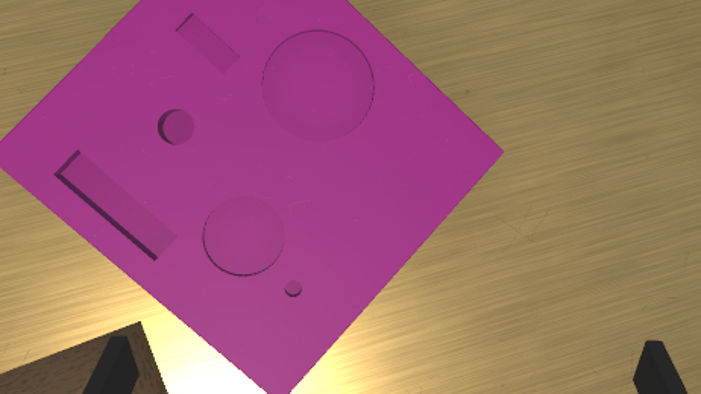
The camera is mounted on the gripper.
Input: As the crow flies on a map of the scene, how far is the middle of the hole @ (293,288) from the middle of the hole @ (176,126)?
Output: 7 centimeters
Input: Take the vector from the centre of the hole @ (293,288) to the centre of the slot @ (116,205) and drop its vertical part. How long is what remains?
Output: 7 centimeters
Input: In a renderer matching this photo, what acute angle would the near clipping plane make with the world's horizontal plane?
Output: 7°
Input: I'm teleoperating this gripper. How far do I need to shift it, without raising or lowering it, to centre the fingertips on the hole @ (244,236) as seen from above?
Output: 4 centimeters
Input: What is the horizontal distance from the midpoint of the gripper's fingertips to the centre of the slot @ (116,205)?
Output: 8 centimeters
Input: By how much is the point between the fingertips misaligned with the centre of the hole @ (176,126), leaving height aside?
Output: 8 centimeters
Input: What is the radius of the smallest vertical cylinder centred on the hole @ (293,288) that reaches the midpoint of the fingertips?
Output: 2 centimeters
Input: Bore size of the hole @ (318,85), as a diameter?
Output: 4 centimeters
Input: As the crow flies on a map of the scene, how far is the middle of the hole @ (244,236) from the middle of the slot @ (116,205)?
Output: 5 centimeters
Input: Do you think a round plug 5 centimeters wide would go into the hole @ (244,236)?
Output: no
